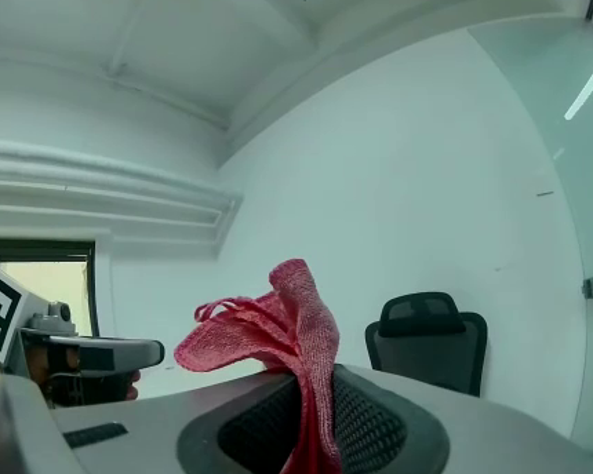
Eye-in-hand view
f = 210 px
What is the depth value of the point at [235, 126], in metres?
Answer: 2.265
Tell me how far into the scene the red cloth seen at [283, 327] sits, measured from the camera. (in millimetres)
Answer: 101
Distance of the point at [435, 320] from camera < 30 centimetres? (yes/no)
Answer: no
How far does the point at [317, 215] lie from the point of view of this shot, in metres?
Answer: 1.277
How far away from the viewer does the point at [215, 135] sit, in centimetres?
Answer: 232.9
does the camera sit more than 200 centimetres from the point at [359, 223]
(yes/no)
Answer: no
